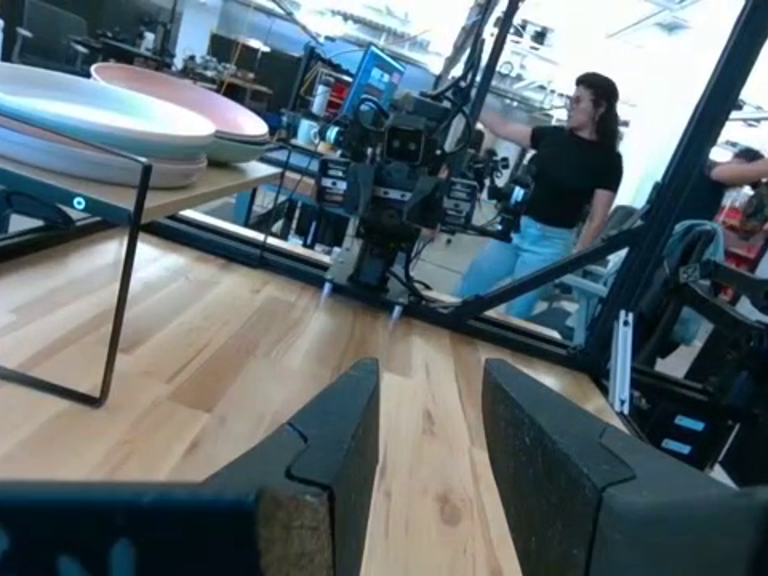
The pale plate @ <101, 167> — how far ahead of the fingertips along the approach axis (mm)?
approx. 267 millimetres
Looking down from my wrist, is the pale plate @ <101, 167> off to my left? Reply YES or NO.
YES
